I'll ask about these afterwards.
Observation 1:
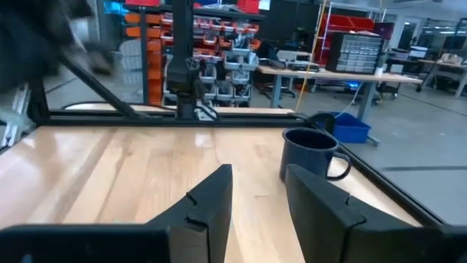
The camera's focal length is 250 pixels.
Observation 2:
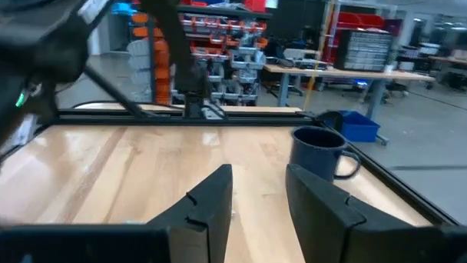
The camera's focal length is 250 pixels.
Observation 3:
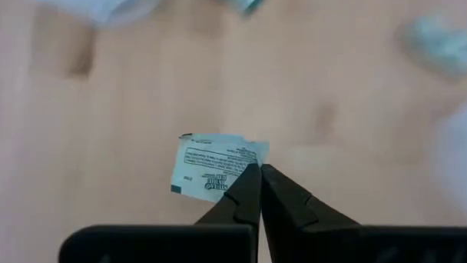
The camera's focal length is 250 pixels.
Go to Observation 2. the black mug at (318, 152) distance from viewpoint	0.4 m
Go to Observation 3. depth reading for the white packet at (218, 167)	0.1 m
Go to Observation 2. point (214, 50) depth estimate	2.3 m
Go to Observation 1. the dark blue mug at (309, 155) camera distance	0.4 m
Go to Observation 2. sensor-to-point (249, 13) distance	2.2 m
